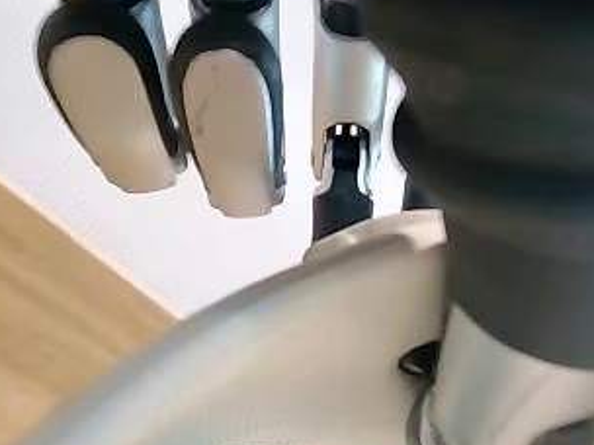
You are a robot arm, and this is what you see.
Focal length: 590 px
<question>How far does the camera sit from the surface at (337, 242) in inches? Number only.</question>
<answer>2.8</answer>
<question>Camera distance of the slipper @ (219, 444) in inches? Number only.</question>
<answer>3.2</answer>
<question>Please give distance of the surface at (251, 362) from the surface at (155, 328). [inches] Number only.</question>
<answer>2.0</answer>
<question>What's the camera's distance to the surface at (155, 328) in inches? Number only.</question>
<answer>4.5</answer>
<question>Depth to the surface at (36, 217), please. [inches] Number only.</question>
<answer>4.0</answer>
